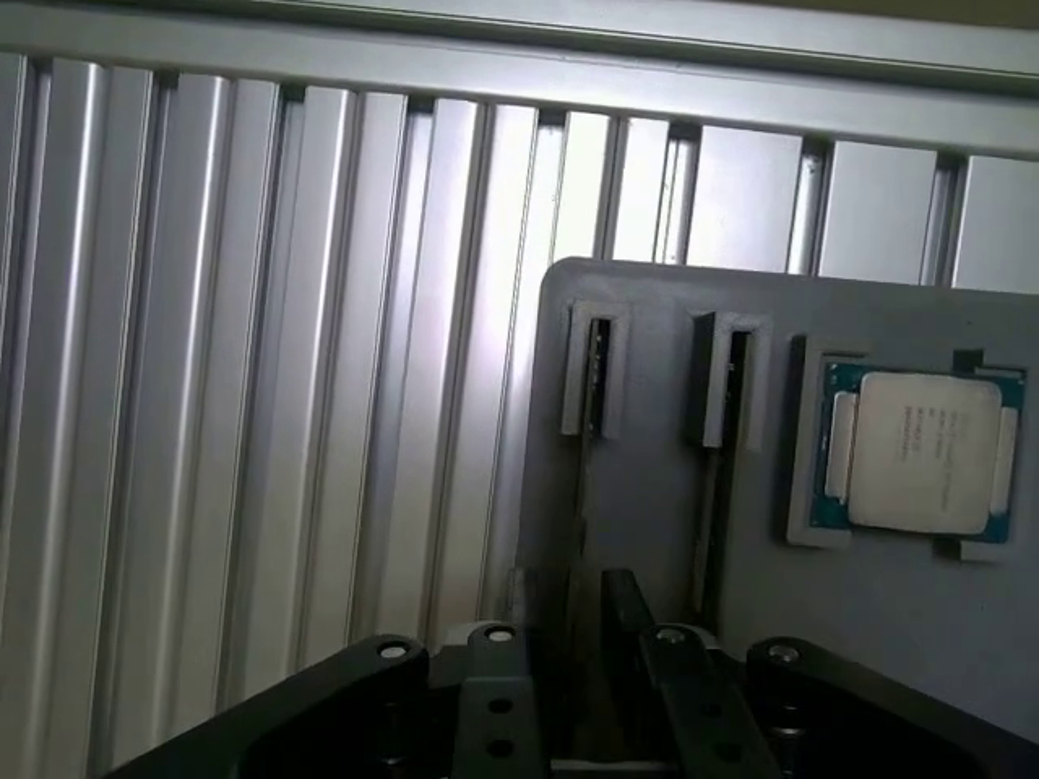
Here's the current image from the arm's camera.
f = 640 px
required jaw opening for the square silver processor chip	38 millimeters
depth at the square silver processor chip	169 millimeters
